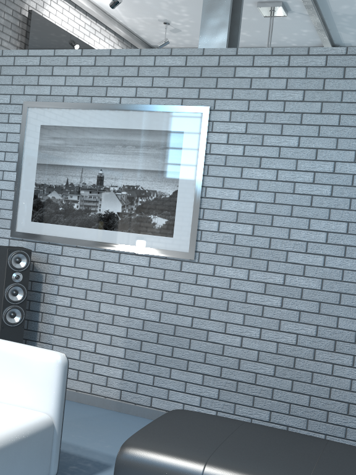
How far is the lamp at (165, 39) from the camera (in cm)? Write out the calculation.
Opposite edges: (167, 21), (161, 48)
Physical size ≈ 37.4 cm
Size in the image = √((167 - 161)² + (48 - 21)²) = 28 px
Focal length ≈ 550 px
Distance = focal length · physical size / size in the image = 550 · 37.4 / 28 = 734.6 cm
